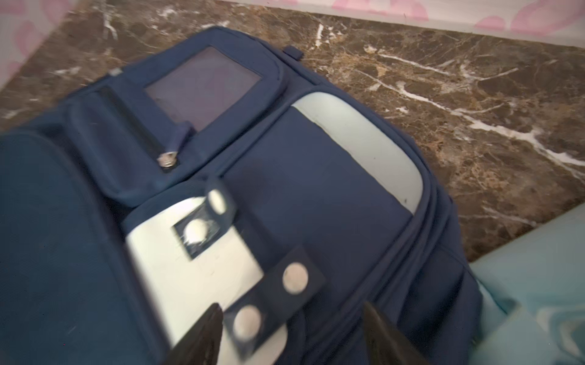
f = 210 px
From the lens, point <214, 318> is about 0.081 meters away.
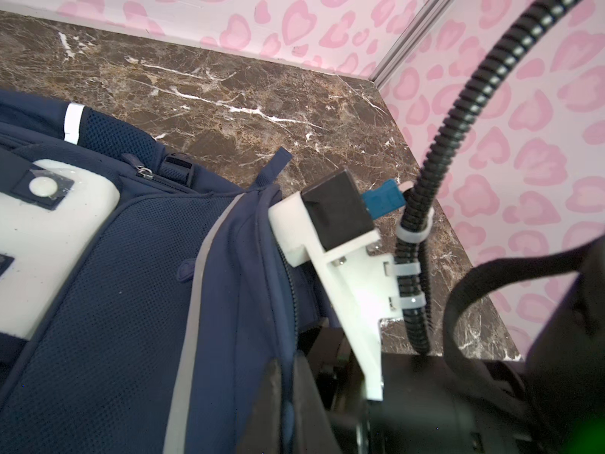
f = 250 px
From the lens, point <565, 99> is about 0.473 meters away.
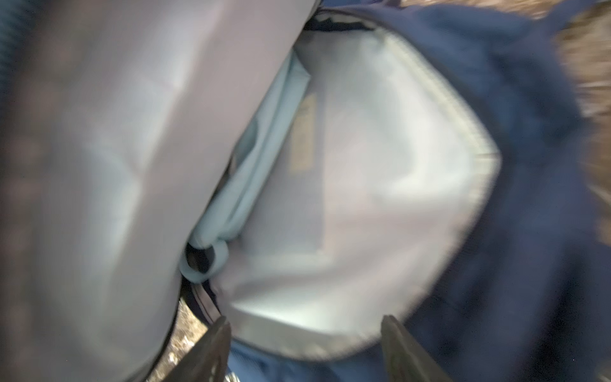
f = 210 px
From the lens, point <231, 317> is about 0.179 meters away.
